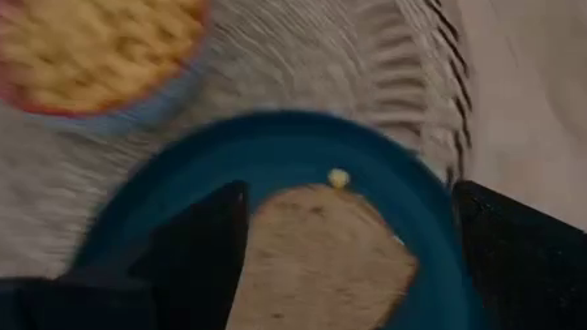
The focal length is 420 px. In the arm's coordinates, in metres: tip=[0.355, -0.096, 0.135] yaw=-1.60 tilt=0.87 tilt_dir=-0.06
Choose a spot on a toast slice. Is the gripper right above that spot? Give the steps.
Toast slice: pixel (313, 271)
Where the gripper would land: (331, 283)
Error right in the picture ~ -0.009 m
Error up in the picture ~ 0.006 m
Picture right, in the arm's axes = (cos(yaw), sin(yaw)) = (cos(-1.60), sin(-1.60)) = (-0.029, -1.000)
Picture up, in the arm's axes = (-sin(yaw), cos(yaw)) = (1.000, -0.029)
Move = error right * picture right + error up * picture up = -0.009 * (-0.029, -1.000) + 0.006 * (1.000, -0.029) = (0.006, 0.009) m
Goal = tip + move = (0.355, -0.096) + (0.006, 0.009) = (0.361, -0.087) m
Distance to move = sqrt(0.006**2 + 0.009**2) = 0.011 m
Lined up (within 0.02 m)? 0.011 < 0.02, so yes
